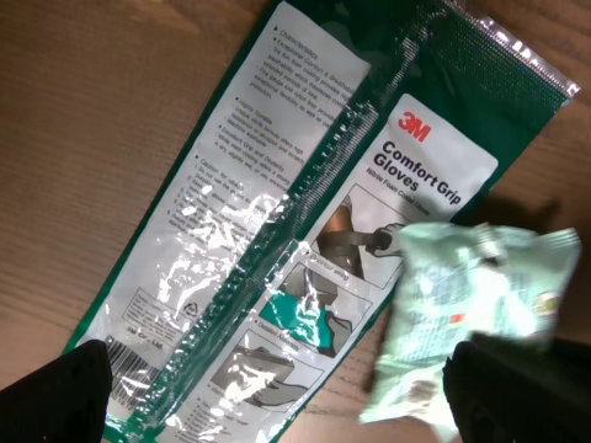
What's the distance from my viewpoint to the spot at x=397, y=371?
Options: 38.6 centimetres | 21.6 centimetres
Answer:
21.6 centimetres
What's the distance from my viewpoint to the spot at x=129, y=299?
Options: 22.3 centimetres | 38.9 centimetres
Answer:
22.3 centimetres
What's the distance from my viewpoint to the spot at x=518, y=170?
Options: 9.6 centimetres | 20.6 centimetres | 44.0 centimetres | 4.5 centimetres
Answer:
20.6 centimetres
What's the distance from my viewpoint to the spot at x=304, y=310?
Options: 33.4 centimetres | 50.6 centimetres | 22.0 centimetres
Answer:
22.0 centimetres
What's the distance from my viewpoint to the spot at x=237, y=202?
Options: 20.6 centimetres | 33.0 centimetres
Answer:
20.6 centimetres
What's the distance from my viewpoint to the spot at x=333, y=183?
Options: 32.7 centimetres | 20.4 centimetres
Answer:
20.4 centimetres
